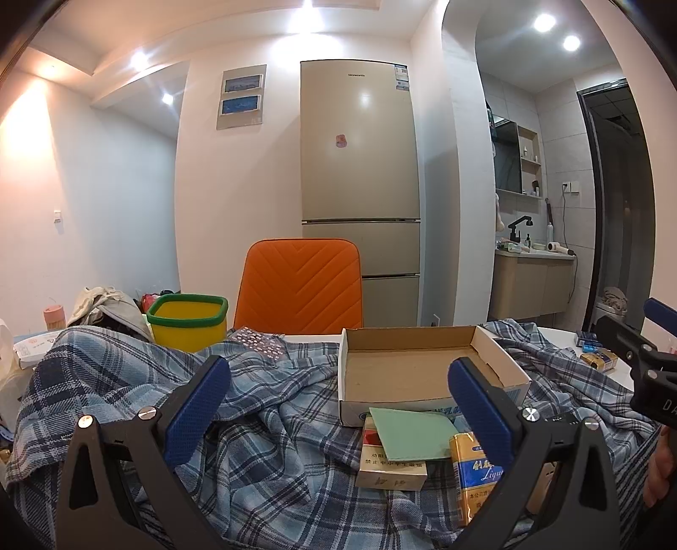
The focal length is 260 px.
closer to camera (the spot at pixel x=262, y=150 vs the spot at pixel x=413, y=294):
the spot at pixel x=413, y=294
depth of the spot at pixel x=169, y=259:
10 ft
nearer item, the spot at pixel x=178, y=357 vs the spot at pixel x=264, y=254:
the spot at pixel x=178, y=357
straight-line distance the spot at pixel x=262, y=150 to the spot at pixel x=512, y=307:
6 ft
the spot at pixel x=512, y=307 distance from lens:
4 ft
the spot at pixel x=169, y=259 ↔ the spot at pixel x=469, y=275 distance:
11 ft
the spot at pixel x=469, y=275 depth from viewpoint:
4 ft
